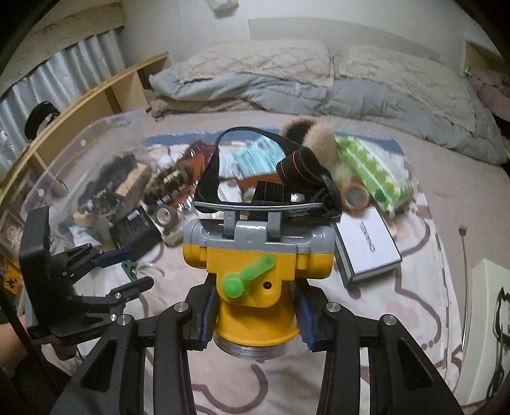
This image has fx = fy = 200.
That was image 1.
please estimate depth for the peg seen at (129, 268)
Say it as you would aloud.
twenty centimetres
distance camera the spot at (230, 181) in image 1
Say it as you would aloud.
forty-five centimetres
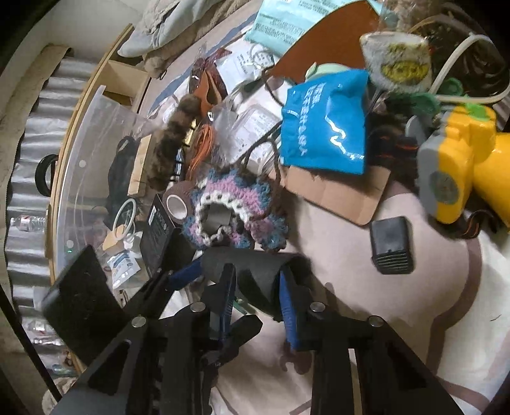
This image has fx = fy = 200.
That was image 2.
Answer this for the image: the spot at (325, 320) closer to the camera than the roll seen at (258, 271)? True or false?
true
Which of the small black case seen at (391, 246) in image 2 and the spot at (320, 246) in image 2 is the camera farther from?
the spot at (320, 246) in image 2
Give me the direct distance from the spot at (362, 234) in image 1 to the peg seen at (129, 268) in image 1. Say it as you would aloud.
thirty-three centimetres
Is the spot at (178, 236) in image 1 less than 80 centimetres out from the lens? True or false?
true
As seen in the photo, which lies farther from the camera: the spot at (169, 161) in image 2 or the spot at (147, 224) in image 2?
the spot at (147, 224) in image 2
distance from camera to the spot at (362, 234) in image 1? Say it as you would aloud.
twenty-seven centimetres
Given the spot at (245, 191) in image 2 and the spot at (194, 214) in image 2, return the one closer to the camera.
the spot at (245, 191) in image 2
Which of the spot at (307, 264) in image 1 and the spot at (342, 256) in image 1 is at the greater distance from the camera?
the spot at (342, 256) in image 1
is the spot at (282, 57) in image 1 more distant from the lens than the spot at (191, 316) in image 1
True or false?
true
